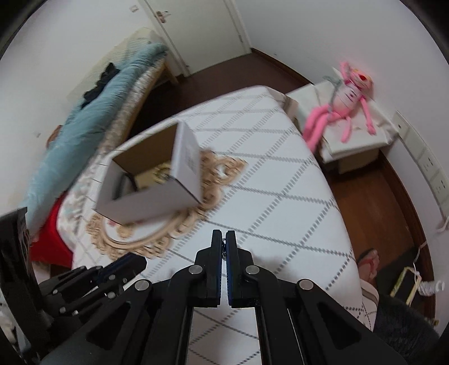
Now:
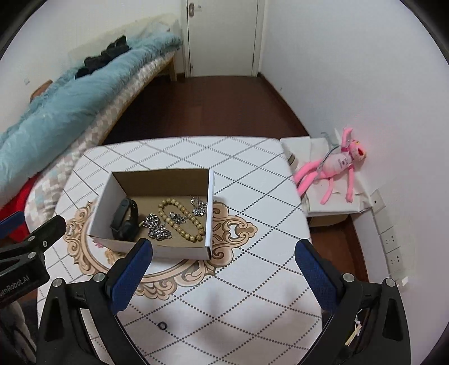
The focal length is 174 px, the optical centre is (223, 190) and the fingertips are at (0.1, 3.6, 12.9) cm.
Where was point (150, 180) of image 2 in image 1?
[141, 153]
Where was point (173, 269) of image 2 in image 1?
[168, 225]
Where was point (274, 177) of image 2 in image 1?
[261, 115]
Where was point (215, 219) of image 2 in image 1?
[204, 166]
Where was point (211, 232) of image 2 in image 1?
[181, 167]
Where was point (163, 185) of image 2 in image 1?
[154, 153]
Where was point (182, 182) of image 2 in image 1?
[168, 144]
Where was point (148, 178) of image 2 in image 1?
[139, 151]
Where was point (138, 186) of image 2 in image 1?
[137, 163]
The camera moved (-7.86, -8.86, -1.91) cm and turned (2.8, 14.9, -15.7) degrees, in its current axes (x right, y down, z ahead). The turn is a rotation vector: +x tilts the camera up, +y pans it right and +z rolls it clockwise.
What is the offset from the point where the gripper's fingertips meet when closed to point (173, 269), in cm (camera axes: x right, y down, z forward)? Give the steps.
Match in image 1: (168, 225)
Lens distortion: large, but it has little effect on this depth
Corrected for the turn = (168, 225) rotated by (-2.8, -14.9, 15.7) degrees = (102, 214)
Shift in x = 102 - 173 = -71 px
Pixels from centre = 102 - 223 = -121 px
Depth = (focal length * move right - pixels from centre * move ahead) / shift = (174 * (-7.86) - (-121) * (-1.91)) / (-71) = (-1367.64 - 231.11) / (-71) = -1598.75 / (-71) = 22.5 cm
Right of the camera ≈ -7.1 cm
Down from the camera ≈ 11.4 cm
From the fingertips = (right, down, depth) - fingertips = (-7.1, 11.4, 22.5) - (0.1, 3.6, 12.9) = (-7.2, 7.8, 9.6) cm
Between the fingers? no
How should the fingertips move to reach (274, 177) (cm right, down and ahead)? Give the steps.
Match in image 1: (261, 115)
Lens distortion: too large to triangulate
Estimated depth ≈ 33.8 cm
Right of the camera ≈ 10.2 cm
Down from the camera ≈ -2.6 cm
From the fingertips = (right, down, depth) - fingertips = (10.2, -2.6, 33.8) - (0.1, 3.6, 12.9) = (10.1, -6.2, 20.9) cm
Between the fingers? no
